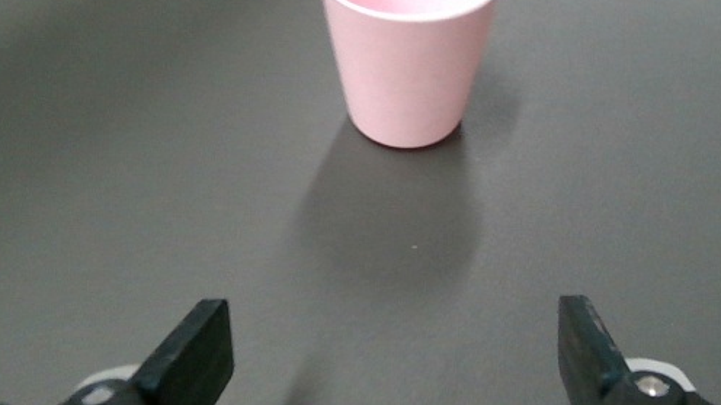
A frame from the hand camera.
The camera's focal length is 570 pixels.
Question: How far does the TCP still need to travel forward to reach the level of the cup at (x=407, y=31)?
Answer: About 52 mm, forward only.

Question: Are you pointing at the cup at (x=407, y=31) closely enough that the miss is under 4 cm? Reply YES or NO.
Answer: NO.

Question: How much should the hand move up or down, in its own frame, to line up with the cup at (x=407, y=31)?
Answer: The gripper should go 92 mm up.

